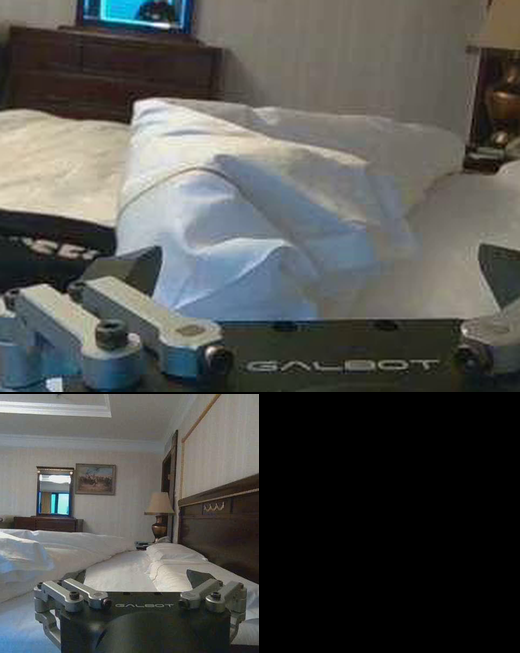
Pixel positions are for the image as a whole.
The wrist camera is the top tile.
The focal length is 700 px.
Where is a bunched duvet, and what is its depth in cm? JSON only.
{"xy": [248, 206], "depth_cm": 78.4}
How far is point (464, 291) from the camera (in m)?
1.222
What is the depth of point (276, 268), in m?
0.657
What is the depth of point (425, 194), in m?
1.923
